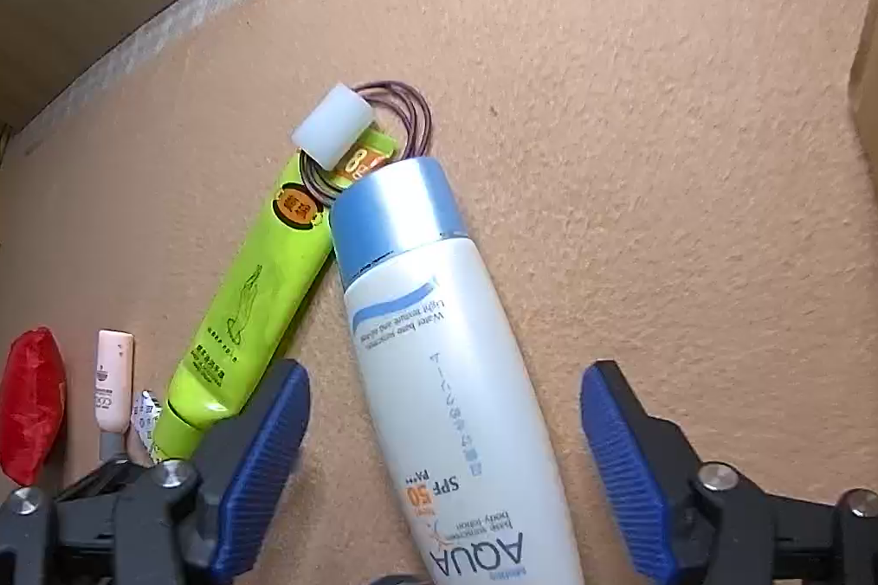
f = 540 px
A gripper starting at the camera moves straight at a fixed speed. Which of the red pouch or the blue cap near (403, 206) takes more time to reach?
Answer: the red pouch
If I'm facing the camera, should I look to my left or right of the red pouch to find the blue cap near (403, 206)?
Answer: left
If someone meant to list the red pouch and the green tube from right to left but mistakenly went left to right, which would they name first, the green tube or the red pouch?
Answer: the red pouch
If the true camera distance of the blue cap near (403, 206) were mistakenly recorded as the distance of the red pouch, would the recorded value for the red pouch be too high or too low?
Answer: too low
